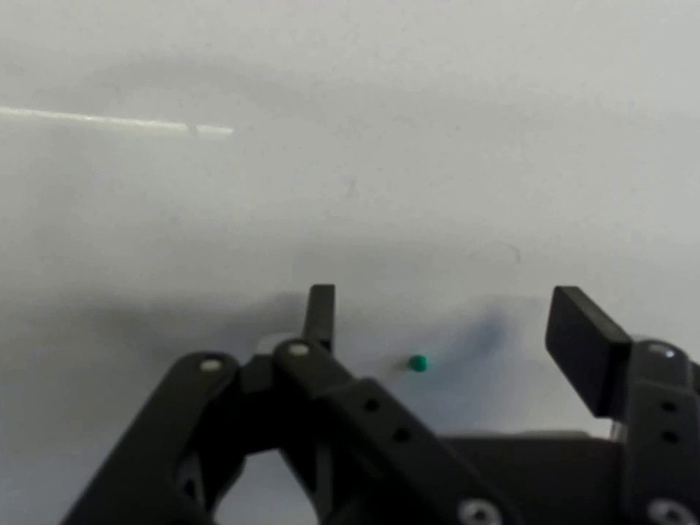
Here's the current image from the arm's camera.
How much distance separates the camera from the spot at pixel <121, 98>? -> Approx. 16 cm.
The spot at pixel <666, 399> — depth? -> Approx. 10 cm.
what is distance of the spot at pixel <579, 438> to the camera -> Approx. 10 cm.
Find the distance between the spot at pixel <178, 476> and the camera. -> Approx. 8 cm.
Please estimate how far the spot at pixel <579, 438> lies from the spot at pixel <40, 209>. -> Approx. 16 cm.
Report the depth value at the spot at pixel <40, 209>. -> Approx. 16 cm.
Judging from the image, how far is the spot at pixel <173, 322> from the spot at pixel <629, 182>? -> Approx. 16 cm.
